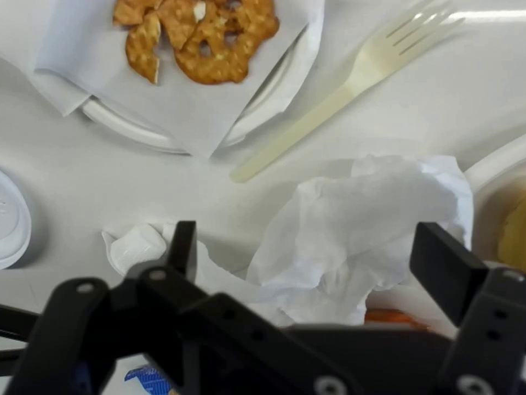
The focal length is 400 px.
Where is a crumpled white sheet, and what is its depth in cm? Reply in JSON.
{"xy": [346, 230], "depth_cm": 22.2}
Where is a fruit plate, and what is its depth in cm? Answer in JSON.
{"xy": [521, 146], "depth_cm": 22.7}
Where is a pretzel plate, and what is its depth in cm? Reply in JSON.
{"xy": [131, 129], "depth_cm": 23.6}
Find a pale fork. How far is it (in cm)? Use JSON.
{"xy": [313, 118], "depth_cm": 23.5}
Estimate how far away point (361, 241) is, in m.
0.221
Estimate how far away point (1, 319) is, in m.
0.320
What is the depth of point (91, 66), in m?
0.213
